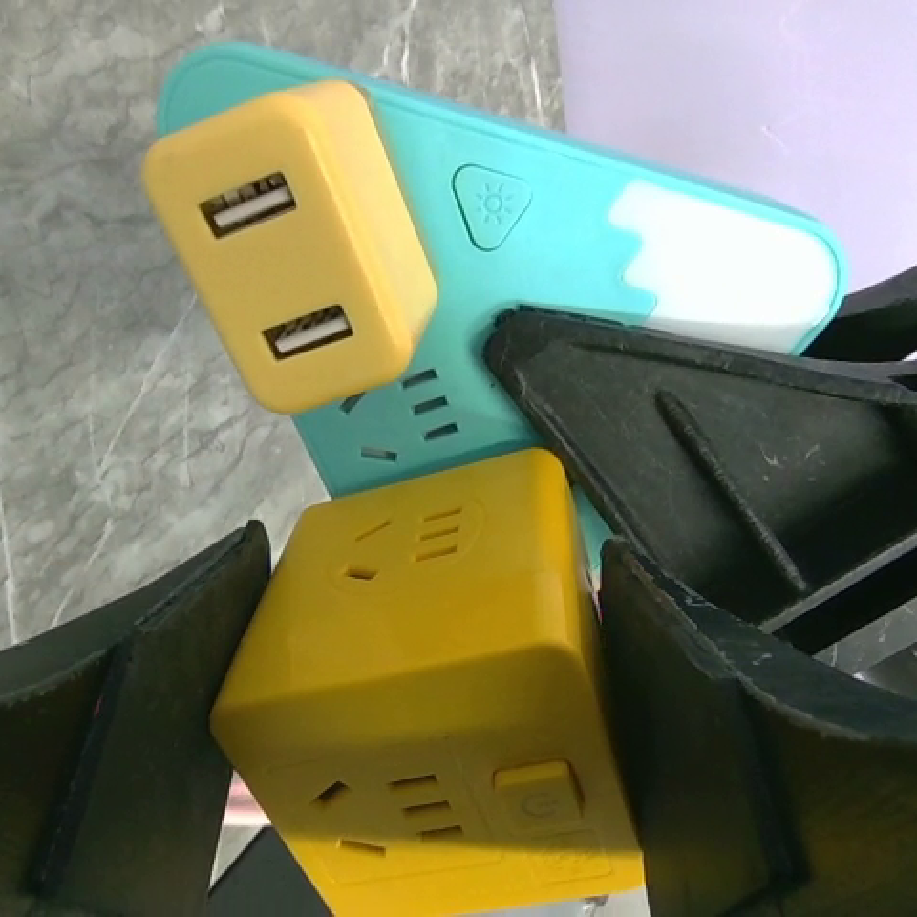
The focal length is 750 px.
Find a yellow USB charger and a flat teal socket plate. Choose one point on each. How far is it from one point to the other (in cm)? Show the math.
Yellow USB charger: at (289, 239), depth ≈ 10.1 cm
Flat teal socket plate: at (595, 211), depth ≈ 13.6 cm
Gap in the image plane ≈ 5.0 cm
Depth gap = 13.6 - 10.1 = 3.5 cm
Straight-line distance = √(gap in the image plane² + depth gap²) = √(5.0² + 3.5²) = 6.1 cm
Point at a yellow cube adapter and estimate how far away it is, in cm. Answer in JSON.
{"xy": [434, 728], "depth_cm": 10.7}
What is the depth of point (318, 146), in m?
0.097
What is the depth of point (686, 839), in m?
0.091
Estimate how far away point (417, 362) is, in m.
0.144
